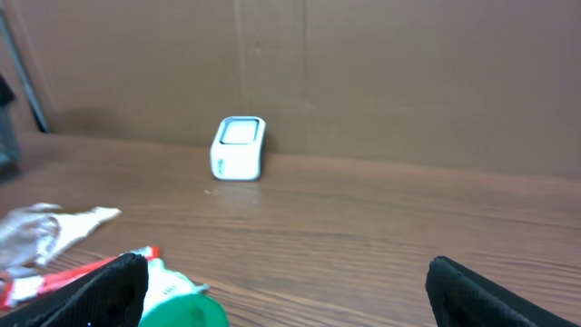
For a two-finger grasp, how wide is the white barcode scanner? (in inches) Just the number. 4.0
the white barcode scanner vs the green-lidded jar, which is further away white barcode scanner
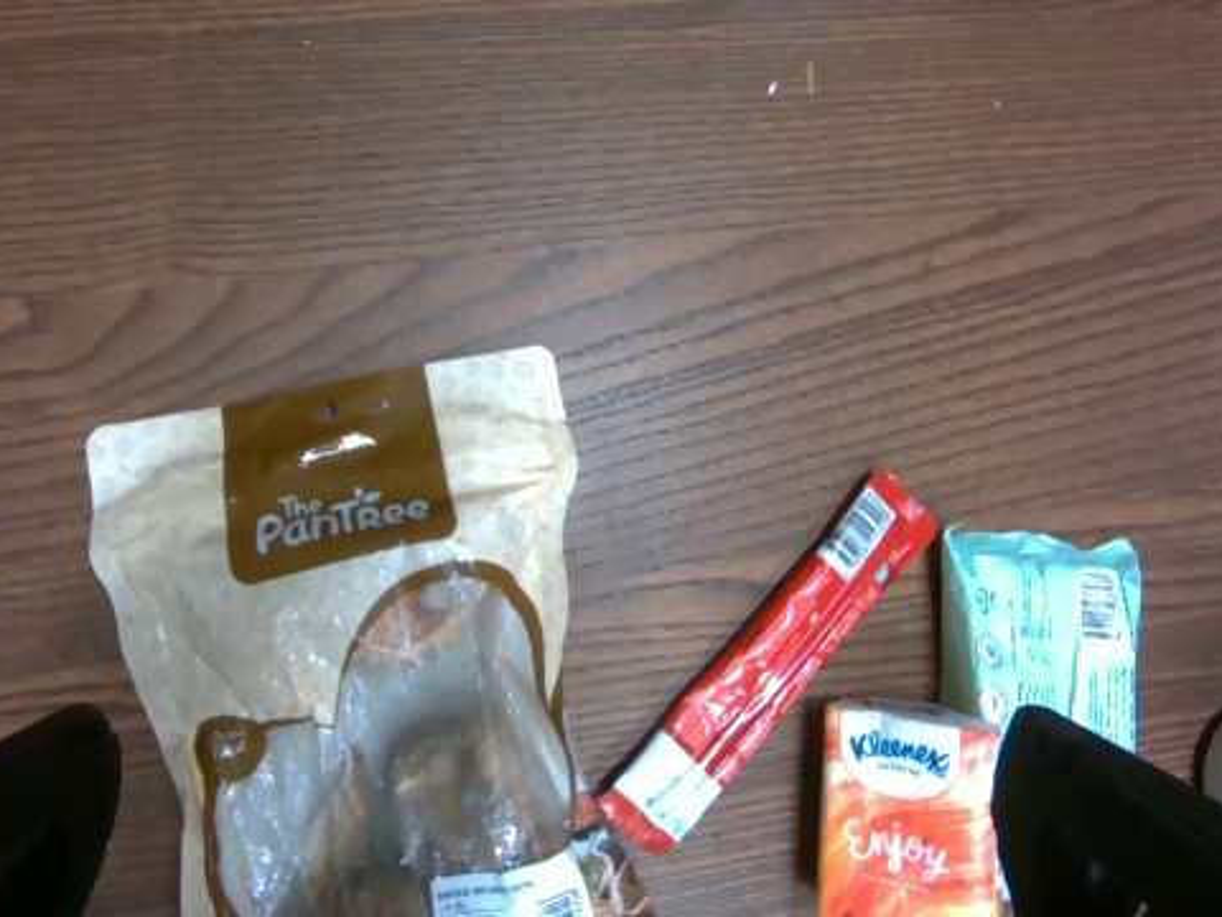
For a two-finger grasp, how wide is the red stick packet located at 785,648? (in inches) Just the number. 1.2
